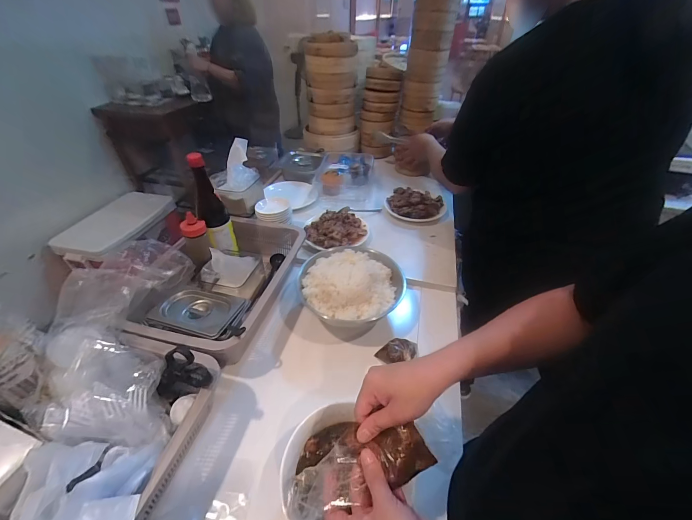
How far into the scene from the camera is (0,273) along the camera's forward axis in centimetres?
152.5

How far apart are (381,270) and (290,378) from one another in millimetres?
299

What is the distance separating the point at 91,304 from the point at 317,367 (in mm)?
378

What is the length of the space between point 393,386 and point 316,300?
31.5 cm

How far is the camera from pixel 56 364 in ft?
1.334

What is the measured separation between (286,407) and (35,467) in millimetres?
309

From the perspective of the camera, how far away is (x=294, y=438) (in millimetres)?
420

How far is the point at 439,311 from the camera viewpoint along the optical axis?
758mm

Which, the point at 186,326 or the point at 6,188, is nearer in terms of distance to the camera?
the point at 186,326

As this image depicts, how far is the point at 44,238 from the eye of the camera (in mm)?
1659

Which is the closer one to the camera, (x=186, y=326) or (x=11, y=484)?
(x=11, y=484)

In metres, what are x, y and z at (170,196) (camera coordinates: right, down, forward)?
(-1.278, -0.463, 2.145)

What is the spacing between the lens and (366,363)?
58.7 cm

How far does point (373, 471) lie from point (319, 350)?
30.6 cm

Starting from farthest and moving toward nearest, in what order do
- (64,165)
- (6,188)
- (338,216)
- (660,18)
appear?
1. (64,165)
2. (6,188)
3. (338,216)
4. (660,18)

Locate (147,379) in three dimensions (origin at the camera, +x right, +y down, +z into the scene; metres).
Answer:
(-0.263, 0.158, 0.390)

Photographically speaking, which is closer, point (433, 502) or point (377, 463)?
point (377, 463)

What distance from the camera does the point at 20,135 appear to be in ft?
5.093

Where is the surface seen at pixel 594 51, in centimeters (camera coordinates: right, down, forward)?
(45.7, -38.3, 54.1)

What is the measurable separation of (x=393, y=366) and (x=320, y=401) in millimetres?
240

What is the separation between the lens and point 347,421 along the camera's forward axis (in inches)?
18.05

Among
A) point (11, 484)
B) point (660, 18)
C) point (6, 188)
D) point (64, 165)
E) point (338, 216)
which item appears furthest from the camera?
point (64, 165)

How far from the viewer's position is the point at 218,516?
1.325 ft
